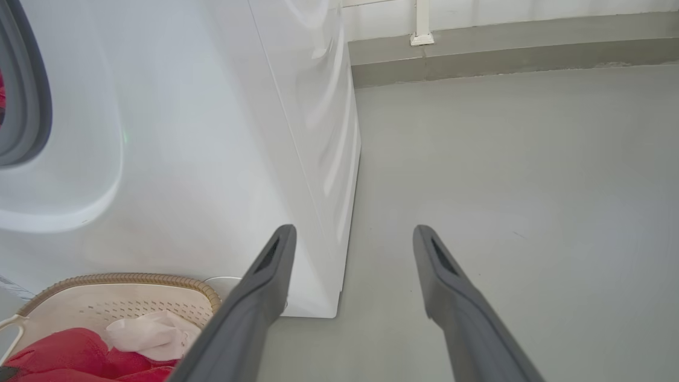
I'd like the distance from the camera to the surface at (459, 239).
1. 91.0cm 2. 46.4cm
2. 46.4cm
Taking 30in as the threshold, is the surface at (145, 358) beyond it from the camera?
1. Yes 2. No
2. No
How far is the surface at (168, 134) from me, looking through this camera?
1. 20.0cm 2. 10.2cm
1. 20.0cm
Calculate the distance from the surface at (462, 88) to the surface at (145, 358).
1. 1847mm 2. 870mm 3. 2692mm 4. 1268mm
2. 870mm
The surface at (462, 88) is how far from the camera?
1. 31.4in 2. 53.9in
1. 31.4in
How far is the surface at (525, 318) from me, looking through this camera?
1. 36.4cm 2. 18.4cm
1. 36.4cm
